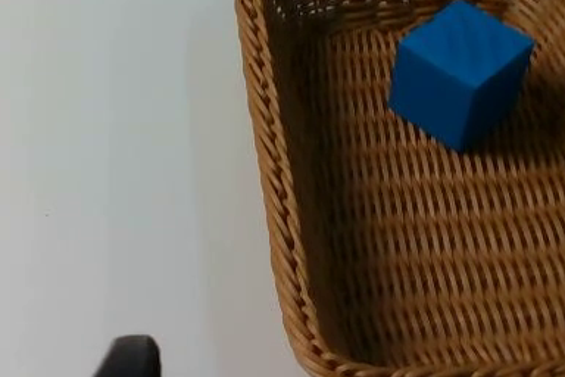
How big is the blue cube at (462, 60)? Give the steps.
Physical size ~ 7.0 cm
Edge pixels: (423, 130), (489, 15)
Size in pixels = sqrt((489 - 423)**2 + (130 - 15)**2) = 133 px
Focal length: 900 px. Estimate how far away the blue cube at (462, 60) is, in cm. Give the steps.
Depth = focal length * physical size / size in pixels = 900 * 7.0 / 133 = 47.4 cm
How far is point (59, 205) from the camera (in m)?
0.499
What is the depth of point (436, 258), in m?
0.454
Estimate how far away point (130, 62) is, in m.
0.571
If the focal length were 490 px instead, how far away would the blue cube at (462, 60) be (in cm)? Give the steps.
Depth = focal length * physical size / size in pixels = 490 * 7.0 / 133 = 25.8 cm
